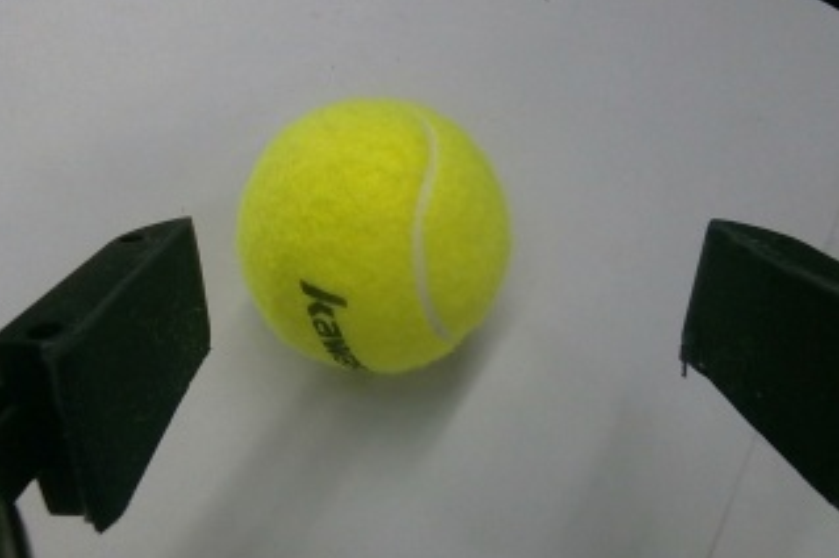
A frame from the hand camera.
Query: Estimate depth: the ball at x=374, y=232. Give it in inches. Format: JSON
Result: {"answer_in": 4.3}
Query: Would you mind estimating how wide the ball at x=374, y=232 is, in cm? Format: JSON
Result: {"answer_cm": 6.0}
